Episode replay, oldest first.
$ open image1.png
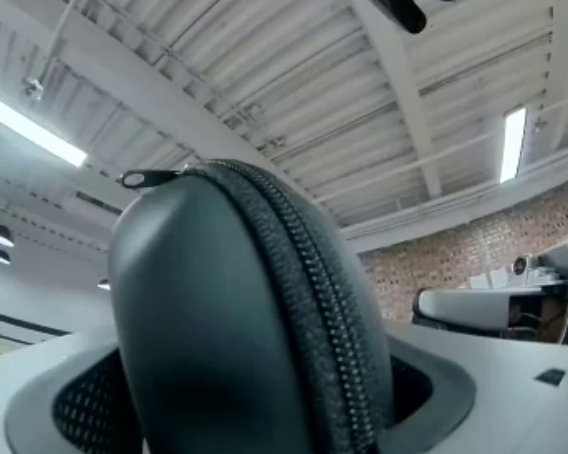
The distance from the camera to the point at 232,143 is 2.31 metres.
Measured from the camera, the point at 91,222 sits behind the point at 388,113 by 1.85 metres.
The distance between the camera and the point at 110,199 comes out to 2.91 metres.
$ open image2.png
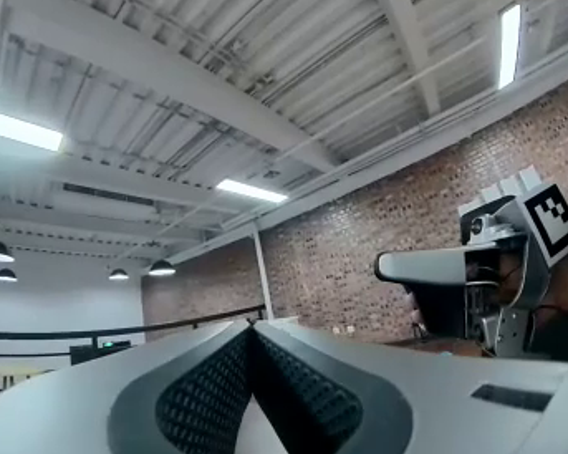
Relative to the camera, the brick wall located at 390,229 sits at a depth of 3.67 metres.
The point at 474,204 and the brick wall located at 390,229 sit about 1.23 metres from each other.
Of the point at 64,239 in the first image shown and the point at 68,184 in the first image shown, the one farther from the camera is the point at 64,239 in the first image shown.
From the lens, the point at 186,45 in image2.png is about 1.58 metres away.
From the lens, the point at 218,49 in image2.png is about 1.68 metres away.
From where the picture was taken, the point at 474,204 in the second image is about 3.01 metres away.
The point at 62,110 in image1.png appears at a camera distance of 1.80 metres.
